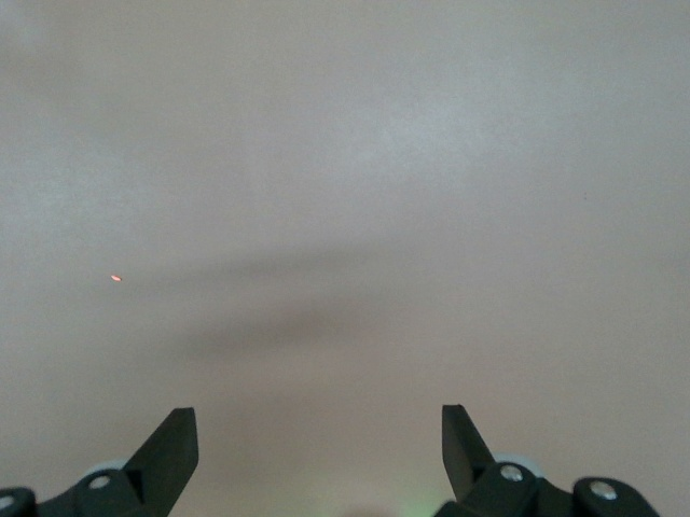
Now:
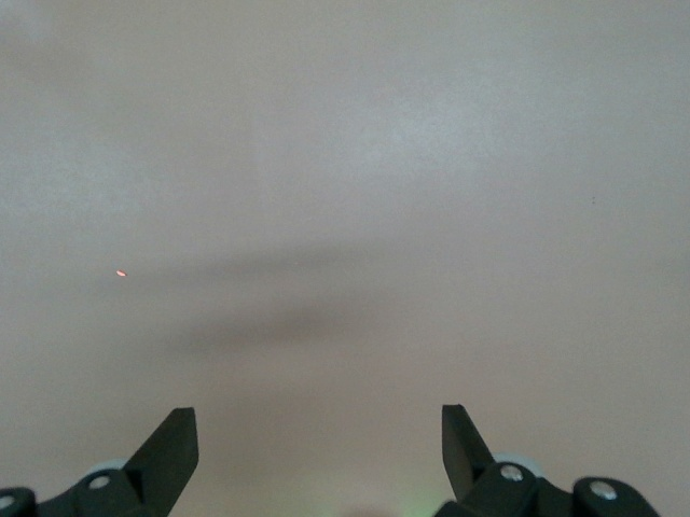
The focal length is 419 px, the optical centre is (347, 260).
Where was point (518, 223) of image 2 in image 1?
[510, 220]
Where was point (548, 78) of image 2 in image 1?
[537, 74]
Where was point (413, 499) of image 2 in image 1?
[412, 498]
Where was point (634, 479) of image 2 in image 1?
[634, 479]
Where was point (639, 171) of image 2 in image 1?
[631, 166]
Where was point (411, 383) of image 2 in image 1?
[407, 383]
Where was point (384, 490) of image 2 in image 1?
[382, 490]
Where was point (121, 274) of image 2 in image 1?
[116, 278]
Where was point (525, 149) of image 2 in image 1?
[516, 146]
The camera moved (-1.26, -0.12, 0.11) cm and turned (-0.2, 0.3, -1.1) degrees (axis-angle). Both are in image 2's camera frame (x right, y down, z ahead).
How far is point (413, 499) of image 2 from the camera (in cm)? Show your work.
In image 1: (412, 498)
Lens distortion: small
Without the rotation = (412, 498) rotated by (0.2, -0.3, 1.1) degrees = (405, 497)
Disparity in x = 405 - 413 = -8 px, too small to triangulate
Estimated depth: about 68.7 cm
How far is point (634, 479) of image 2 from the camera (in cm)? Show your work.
In image 1: (634, 479)
Lens distortion: small
Without the rotation = (634, 479) rotated by (0.2, -0.3, 1.1) degrees = (626, 482)
Disparity in x = 626 - 634 = -8 px, too small to triangulate
Estimated depth: about 66.6 cm
